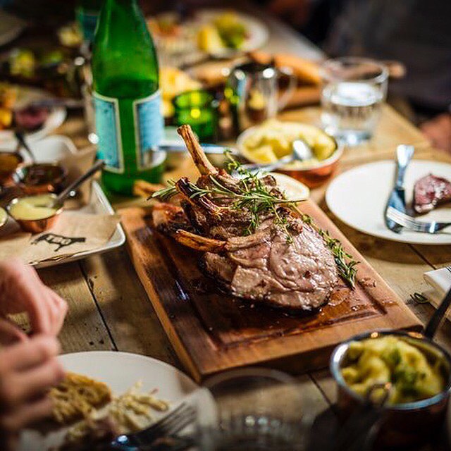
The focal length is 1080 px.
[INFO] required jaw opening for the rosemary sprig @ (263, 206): 42mm
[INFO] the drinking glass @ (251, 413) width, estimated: 79mm
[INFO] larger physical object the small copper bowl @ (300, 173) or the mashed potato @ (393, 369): the small copper bowl
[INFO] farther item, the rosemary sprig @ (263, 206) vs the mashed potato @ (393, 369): the rosemary sprig
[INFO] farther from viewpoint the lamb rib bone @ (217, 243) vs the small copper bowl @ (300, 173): the small copper bowl
